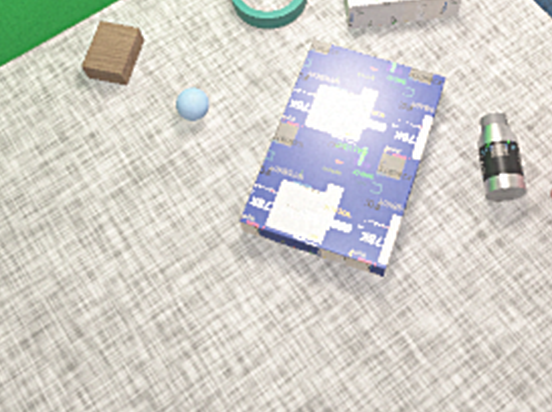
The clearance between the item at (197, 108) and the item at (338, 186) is 8.8 cm.
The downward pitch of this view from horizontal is 70°.
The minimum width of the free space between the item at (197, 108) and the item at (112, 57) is 7.3 cm.
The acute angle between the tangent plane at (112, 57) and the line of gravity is 90°.
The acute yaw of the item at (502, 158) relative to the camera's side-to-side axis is 88°.
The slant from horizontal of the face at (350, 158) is 0°.
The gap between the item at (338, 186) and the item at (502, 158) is 5.1 cm.
